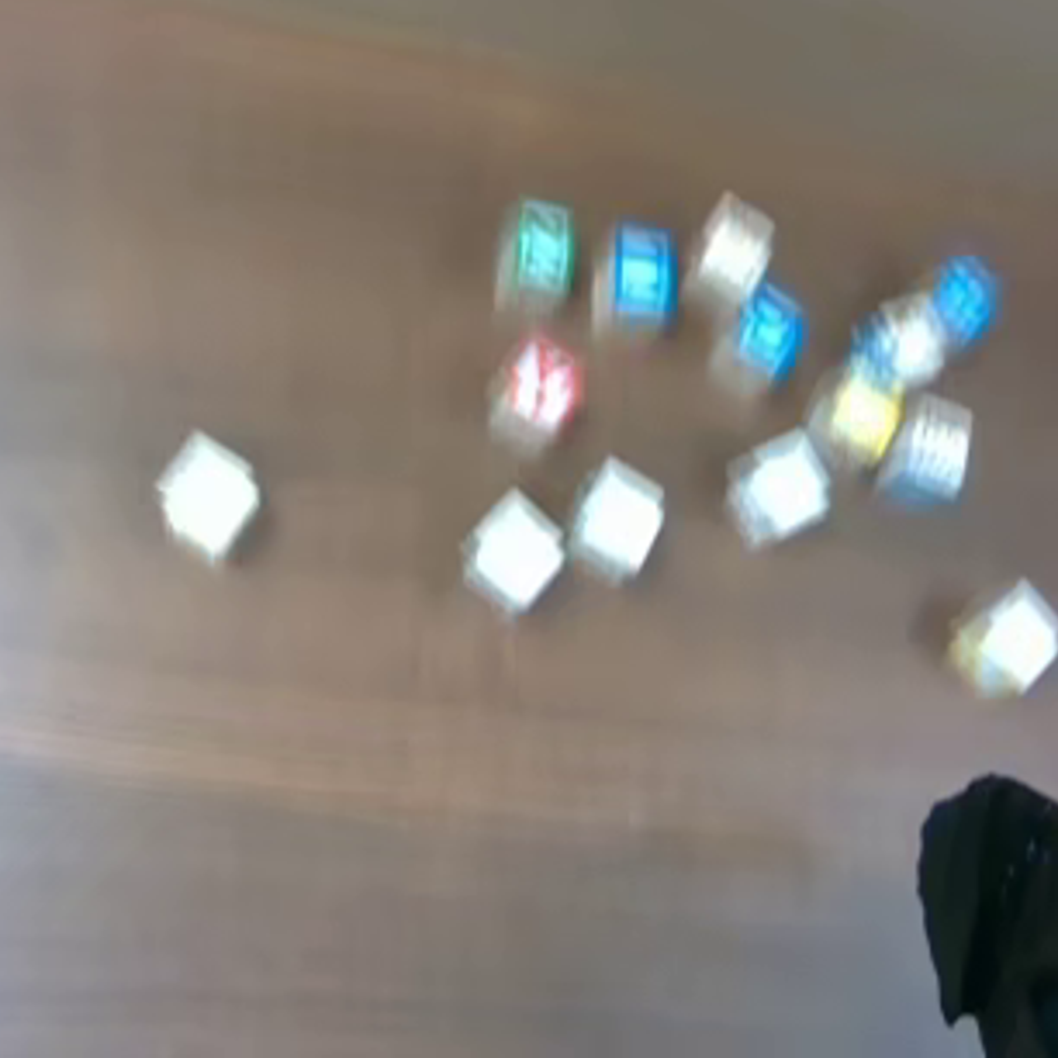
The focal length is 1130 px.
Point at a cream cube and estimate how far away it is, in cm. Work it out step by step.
Position in the image: (620, 503)
Edge pixels: (577, 502), (655, 541)
Span in pixels = sqrt((655 - 577)^2 + (541 - 502)^2) = 87 px
Physical span ≈ 3.8 cm
Distance from the camera = focal length * physical span / span in pixels = 1130 * 3.8 / 87 = 49.4 cm
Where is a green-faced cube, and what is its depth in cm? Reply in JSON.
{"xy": [534, 240], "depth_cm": 53.3}
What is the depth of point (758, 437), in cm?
55.6
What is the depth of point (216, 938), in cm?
43.9
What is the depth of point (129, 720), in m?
0.459
